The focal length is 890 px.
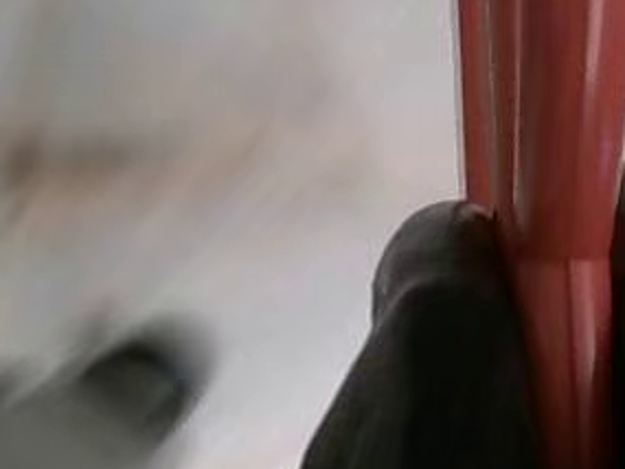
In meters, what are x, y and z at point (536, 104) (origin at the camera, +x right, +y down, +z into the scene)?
(0.017, -0.010, 0.066)

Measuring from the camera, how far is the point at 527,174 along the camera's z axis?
0.221 ft

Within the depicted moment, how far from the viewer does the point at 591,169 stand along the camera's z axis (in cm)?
6.6

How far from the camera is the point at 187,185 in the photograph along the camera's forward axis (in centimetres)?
68.0

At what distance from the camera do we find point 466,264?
73 millimetres

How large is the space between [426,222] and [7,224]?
24.36 inches

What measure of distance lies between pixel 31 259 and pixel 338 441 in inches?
24.57

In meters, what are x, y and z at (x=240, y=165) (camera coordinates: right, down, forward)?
(-0.054, -0.053, 0.686)

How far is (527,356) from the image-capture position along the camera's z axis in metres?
0.066

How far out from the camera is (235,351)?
2.181 ft

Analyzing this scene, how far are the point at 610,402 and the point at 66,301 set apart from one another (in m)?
0.620

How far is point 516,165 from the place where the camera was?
0.068 meters

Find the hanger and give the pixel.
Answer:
[540,33]

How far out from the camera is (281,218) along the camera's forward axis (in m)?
0.684
